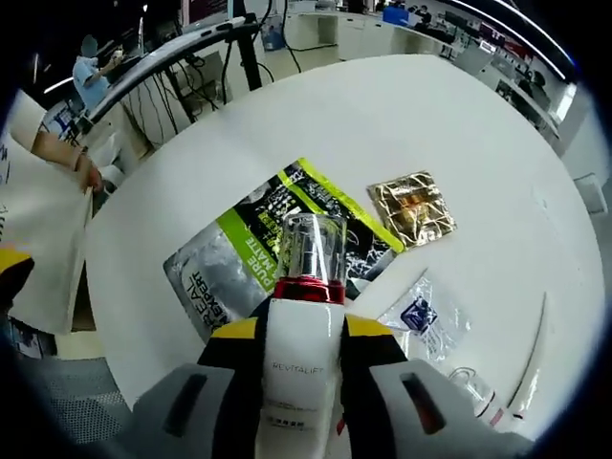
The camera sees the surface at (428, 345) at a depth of 108 mm.
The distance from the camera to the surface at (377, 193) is 164 mm.
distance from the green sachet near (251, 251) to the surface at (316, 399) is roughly 109 mm
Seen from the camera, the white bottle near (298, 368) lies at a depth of 78 mm.
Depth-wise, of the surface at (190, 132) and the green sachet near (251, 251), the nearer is the green sachet near (251, 251).
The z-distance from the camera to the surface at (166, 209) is 179 mm.
